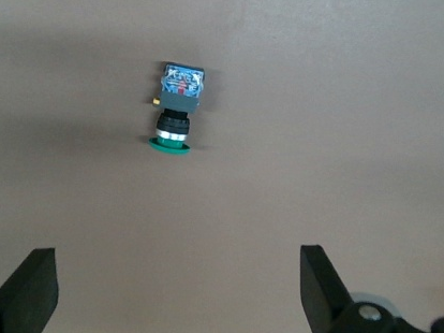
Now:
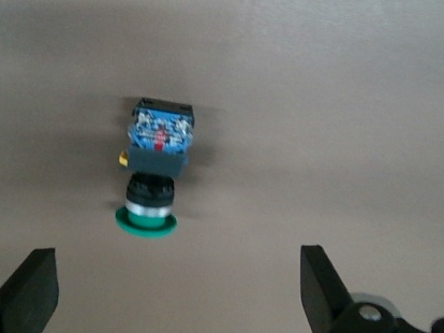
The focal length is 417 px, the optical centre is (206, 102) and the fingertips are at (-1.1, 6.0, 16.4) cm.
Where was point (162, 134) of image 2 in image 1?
[184, 82]
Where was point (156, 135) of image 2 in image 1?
[179, 83]
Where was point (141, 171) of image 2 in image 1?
[168, 108]
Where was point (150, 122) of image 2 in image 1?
[176, 75]
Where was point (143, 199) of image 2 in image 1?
[168, 127]
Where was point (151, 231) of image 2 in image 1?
[174, 149]
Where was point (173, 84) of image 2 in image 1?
[189, 53]
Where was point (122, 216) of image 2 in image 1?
[154, 139]
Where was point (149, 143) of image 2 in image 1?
[175, 88]
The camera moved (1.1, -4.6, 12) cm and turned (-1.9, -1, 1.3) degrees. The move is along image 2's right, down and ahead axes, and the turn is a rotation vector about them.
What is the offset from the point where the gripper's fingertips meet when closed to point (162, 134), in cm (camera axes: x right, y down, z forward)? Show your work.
In image 1: (184, 82)
Lens distortion: small
Corrected for the turn = (184, 82) rotated by (1.9, 1, -1.3) degrees = (191, 69)
Parallax in y = 69 − 134 = -65 px
Pixels from centre = 69 − 102 = -33 px
Depth = (focal length × move down − pixels from centre × move ahead) / parallax = (417 × (-4.6) − (-33) × 12) / (-65) = (-1918.2 − (-396)) / (-65) = -1522.2 / (-65) = 23.4 cm
Right of the camera = (x − centre x) × depth / focal length = (162 − 206) × 23.4 / 417 = -2.5 cm
Down from the camera = (y − centre y) × depth / focal length = (134 − 102) × 23.4 / 417 = 1.8 cm
From the fingertips = (right, down, depth) − fingertips = (-2.5, 1.8, 23.4) − (-1.1, 6.0, 16.4) = (-1.4, -4.2, 7.0) cm
Between the fingers? no
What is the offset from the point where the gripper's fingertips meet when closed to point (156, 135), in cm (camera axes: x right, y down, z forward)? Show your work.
In image 1: (179, 83)
Lens distortion: small
Corrected for the turn = (179, 83) rotated by (1.9, 1, -1.3) degrees = (186, 70)
Parallax in y = 70 − 135 = -65 px
Pixels from centre = 70 − 102 = -32 px
Depth = (focal length × move down − pixels from centre × move ahead) / parallax = (417 × (-4.6) − (-32) × 12) / (-65) = (-1918.2 − (-384)) / (-65) = -1534.2 / (-65) = 23.6 cm
Right of the camera = (x − centre x) × depth / focal length = (156 − 206) × 23.6 / 417 = -2.8 cm
Down from the camera = (y − centre y) × depth / focal length = (135 − 102) × 23.6 / 417 = 1.9 cm
From the fingertips = (right, down, depth) − fingertips = (-2.8, 1.9, 23.6) − (-1.1, 6.0, 16.4) = (-1.7, -4.1, 7.2) cm
Between the fingers? no
